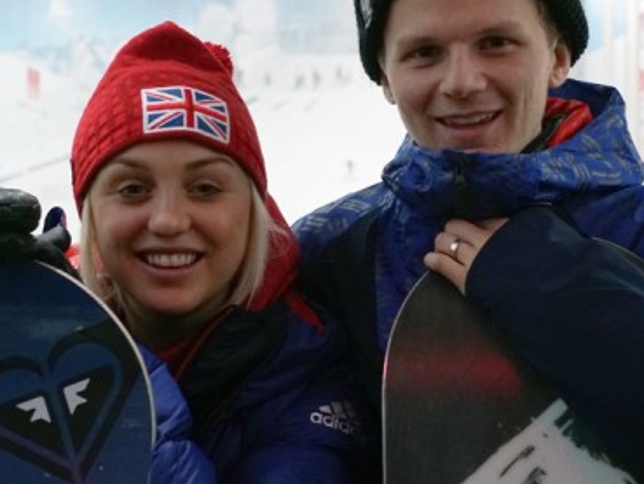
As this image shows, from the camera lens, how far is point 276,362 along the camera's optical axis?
0.95m

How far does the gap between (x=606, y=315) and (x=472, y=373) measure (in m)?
0.19

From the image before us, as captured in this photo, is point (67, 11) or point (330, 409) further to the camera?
point (67, 11)

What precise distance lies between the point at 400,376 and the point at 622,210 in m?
0.24

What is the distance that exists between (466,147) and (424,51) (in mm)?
98

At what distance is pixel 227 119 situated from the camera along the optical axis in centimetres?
102

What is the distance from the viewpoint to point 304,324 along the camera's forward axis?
988mm

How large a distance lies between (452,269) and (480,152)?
0.10 m

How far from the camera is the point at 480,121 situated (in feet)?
3.14

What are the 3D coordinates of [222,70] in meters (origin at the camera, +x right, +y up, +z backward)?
(-0.10, 0.18, -1.12)

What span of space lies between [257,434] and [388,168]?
0.27 m

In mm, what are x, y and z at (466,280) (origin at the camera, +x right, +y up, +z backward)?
(121, -32, -887)

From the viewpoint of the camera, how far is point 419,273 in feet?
3.28

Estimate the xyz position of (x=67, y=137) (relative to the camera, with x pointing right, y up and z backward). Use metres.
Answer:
(-3.70, 1.52, -15.78)

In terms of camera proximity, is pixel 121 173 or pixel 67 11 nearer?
pixel 121 173

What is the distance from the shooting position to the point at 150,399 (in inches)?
34.6

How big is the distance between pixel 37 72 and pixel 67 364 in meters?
13.8

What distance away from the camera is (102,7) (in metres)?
13.0

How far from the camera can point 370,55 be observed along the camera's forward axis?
1099 mm

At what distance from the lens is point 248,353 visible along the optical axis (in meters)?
0.94
